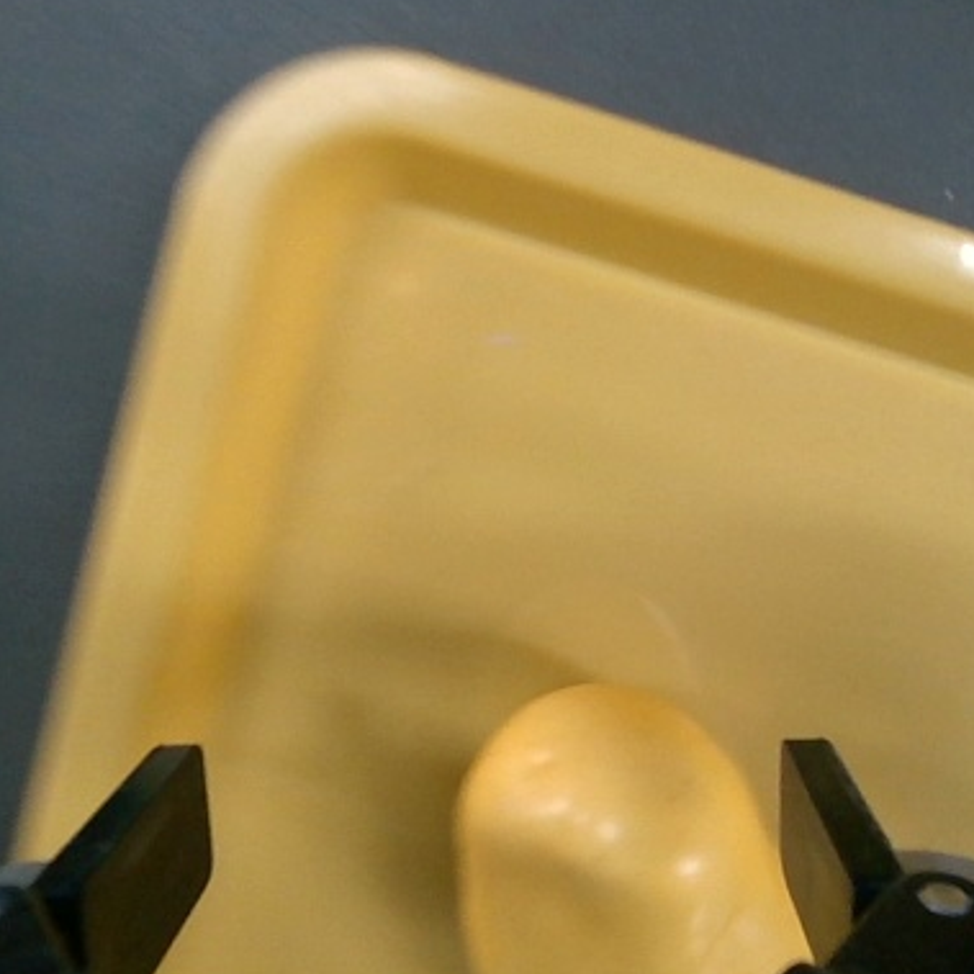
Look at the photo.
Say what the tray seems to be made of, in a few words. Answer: Smooth, slightly glossy plastic
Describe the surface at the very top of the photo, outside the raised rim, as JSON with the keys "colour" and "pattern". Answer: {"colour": "dark blue-grey", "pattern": "plain"}
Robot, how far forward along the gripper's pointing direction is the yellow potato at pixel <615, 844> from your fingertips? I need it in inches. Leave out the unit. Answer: 0.4
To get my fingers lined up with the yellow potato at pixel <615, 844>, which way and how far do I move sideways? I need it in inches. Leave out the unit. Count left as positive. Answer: -0.8
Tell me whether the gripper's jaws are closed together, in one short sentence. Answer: No, the jaws are open and well apart.
